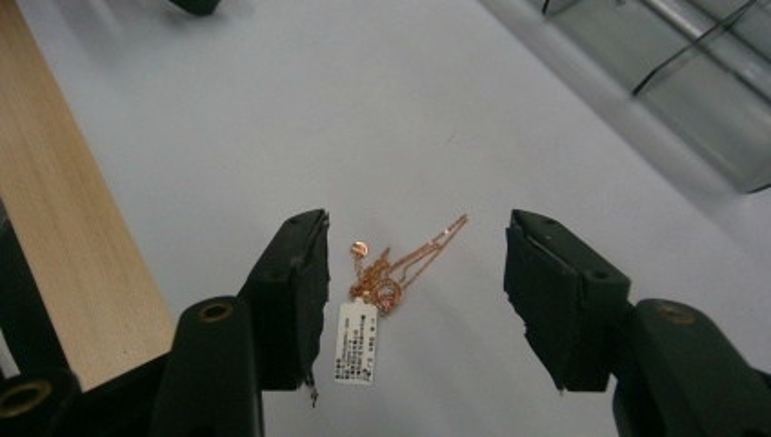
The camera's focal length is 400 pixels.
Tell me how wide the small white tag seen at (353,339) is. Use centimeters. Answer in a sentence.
Width-wise, the small white tag seen at (353,339) comes in at 1.5 centimeters.

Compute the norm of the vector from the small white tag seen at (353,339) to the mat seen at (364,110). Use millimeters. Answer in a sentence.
The distance from the small white tag seen at (353,339) to the mat seen at (364,110) is 106 millimeters.

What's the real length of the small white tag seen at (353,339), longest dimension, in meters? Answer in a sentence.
A ruler laid along the small white tag seen at (353,339) would read about 0.033 meters.

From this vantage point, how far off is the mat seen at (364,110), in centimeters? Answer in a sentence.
The depth of the mat seen at (364,110) is 19.1 centimeters.

